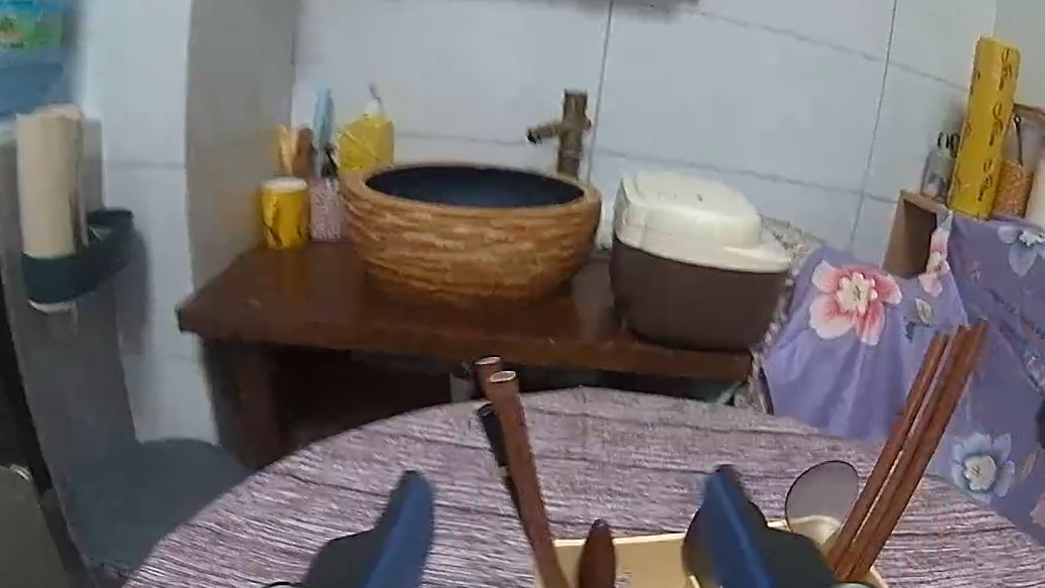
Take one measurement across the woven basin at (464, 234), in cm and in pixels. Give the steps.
Real size ≈ 33.3 cm
Opposite edges: (351, 233), (594, 233)
Size in the image = 594 - 351 = 243 px
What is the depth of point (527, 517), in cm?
20.1
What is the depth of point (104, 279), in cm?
62.0
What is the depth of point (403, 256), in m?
0.774
